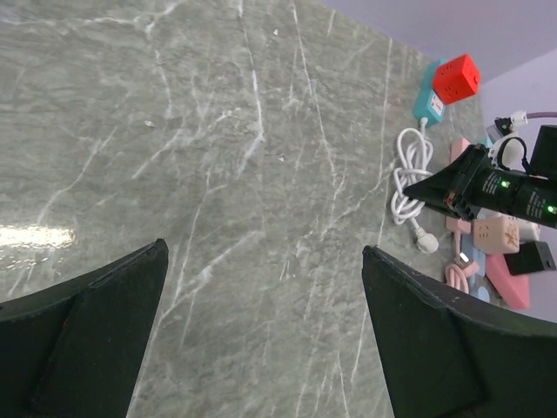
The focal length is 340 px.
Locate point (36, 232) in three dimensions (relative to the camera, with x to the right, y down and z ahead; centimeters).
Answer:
(-21.9, 2.0, 30.6)

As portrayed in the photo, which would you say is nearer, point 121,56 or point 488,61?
point 121,56

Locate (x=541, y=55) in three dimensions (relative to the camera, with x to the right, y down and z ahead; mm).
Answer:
(593, -350, 757)

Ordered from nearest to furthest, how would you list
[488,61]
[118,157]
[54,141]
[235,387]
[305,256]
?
[54,141] → [118,157] → [235,387] → [305,256] → [488,61]

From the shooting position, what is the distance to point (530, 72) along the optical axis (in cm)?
77.4

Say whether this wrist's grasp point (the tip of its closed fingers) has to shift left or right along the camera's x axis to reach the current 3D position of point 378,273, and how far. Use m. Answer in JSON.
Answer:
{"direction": "right", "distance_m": 0.043}

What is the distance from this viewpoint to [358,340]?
0.489 metres

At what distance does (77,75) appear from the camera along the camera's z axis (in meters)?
0.348

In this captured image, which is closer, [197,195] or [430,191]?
[197,195]

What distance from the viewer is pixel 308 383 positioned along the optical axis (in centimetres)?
43.3

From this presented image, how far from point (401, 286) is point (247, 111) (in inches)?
15.46

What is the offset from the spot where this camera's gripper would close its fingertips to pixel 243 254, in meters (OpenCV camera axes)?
(-0.035, 0.035, 0.265)

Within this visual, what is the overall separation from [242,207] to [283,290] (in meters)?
0.118

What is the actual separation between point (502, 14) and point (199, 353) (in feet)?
2.525

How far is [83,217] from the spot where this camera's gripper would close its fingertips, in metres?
0.256

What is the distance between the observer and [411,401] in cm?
9.3

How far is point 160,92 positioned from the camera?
0.392 m

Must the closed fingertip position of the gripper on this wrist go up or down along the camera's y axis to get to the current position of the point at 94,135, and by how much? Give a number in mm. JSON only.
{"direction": "up", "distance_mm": 95}

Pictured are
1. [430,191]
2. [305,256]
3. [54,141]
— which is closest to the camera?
[54,141]

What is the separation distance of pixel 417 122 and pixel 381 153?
14.2 centimetres

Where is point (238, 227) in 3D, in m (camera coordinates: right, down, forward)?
(-0.047, 0.020, 0.418)

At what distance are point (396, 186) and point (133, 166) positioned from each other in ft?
1.388

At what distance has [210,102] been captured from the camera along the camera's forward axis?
0.425m

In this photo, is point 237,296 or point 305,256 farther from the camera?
point 305,256

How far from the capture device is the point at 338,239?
0.501 m

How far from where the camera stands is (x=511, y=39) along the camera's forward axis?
2.298 feet

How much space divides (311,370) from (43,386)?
0.412 meters
